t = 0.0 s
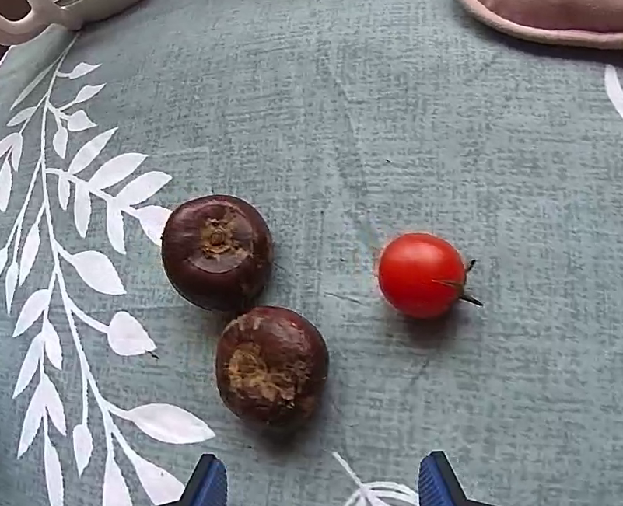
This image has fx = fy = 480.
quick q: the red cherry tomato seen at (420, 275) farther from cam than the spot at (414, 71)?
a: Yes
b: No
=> b
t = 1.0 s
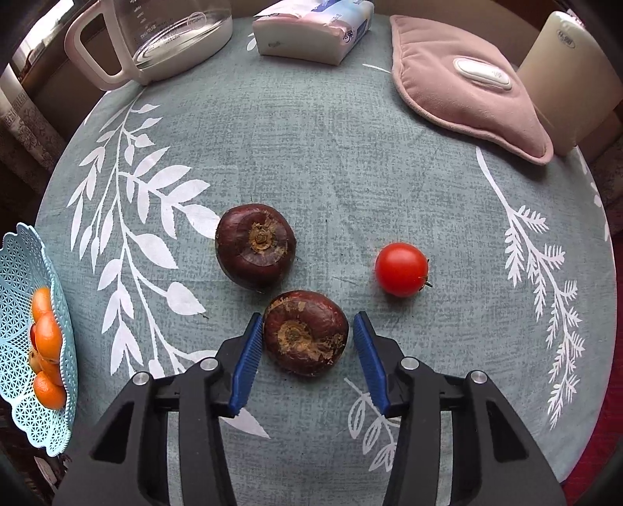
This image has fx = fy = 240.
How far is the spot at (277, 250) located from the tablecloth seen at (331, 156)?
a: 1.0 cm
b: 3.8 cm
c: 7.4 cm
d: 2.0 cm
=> c
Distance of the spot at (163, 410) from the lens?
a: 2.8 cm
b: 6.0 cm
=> b
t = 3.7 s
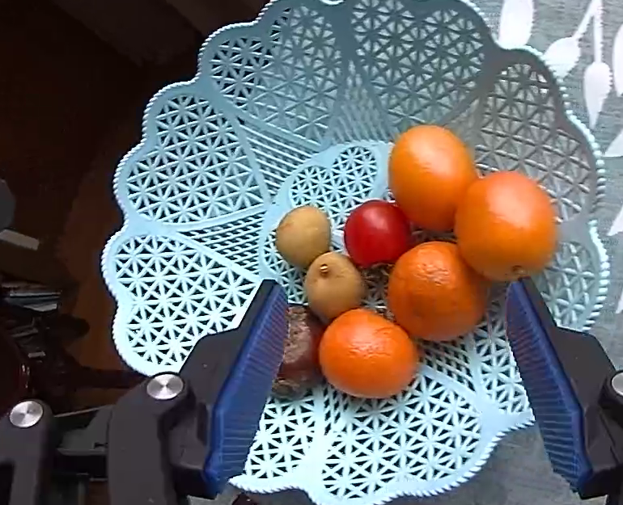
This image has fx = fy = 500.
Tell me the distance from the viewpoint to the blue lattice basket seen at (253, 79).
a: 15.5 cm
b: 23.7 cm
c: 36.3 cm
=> b
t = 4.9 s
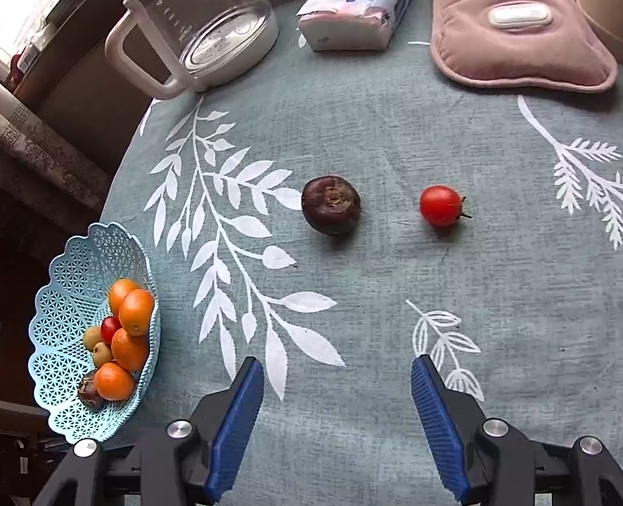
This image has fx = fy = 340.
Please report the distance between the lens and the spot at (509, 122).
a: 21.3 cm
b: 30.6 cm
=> a
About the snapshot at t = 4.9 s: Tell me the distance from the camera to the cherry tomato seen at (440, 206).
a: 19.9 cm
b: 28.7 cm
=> a
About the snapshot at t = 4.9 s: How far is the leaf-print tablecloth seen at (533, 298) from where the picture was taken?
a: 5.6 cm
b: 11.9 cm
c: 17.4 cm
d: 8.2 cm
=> c
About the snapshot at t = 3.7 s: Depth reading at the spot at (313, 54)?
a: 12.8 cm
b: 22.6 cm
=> b
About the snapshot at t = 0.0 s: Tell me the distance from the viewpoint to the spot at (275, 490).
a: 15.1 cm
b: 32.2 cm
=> a
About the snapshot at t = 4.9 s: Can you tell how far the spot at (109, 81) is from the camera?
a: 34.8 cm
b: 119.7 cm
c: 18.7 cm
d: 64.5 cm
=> d
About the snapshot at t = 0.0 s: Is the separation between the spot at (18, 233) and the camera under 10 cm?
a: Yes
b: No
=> b
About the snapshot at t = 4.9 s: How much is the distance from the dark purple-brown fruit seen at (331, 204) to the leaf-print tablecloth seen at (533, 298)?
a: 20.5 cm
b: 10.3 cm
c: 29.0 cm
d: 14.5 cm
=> d
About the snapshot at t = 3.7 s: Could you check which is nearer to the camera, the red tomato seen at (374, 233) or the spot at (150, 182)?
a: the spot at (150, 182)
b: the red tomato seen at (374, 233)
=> b
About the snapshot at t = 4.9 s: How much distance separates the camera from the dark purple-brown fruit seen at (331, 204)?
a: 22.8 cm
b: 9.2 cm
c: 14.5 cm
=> a
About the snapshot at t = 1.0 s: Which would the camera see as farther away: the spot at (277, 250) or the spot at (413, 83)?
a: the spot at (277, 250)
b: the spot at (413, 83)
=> b
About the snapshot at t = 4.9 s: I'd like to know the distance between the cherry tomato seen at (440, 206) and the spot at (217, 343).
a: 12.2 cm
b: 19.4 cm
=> b
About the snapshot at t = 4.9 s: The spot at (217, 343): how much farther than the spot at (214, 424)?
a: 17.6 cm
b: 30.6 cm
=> a
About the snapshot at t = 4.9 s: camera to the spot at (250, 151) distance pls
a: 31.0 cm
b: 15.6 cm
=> a
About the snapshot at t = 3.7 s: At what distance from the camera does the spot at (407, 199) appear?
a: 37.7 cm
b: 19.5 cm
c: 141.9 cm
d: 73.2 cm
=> b
